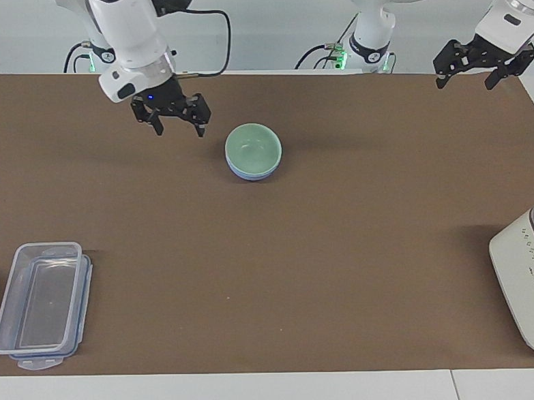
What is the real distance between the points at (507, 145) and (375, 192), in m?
0.410
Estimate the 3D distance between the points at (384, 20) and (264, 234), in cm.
72.9
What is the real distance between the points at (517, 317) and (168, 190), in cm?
78.5
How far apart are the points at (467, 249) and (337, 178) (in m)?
0.325
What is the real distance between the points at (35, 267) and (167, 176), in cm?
34.8
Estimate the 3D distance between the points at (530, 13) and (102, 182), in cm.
89.8
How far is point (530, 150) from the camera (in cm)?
110.7
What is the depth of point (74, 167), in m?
1.045
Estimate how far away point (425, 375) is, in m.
0.787
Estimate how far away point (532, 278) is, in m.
0.783
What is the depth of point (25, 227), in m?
0.949
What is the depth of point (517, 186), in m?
1.043
